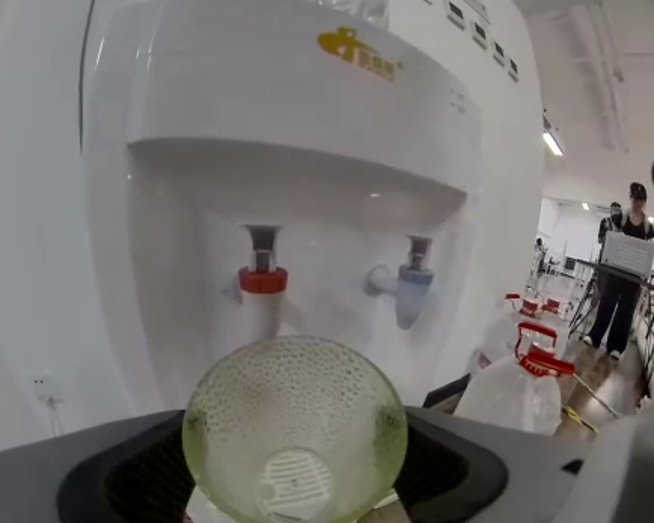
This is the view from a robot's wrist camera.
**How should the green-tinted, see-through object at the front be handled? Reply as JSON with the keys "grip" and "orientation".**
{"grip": "gentle but steady, on the sides", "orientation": "upright, with the opening facing up"}

**Please report the distance between the lens and the red tap at (262, 285). Measure in centimetres.**
approximately 10.6 cm

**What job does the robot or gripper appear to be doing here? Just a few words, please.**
Filling a cup with water

**Tell me how far into the scene the surface at (222, 335) sits, measured from the camera. Measure in centimetres.**
approximately 15.0 cm

**So how far is the surface at (189, 335) from the red tap at (262, 285), in centimetres?**
approximately 8.5 cm

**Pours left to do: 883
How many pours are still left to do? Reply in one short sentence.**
There are 883 pours left to do.

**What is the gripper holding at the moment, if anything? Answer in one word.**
Cup

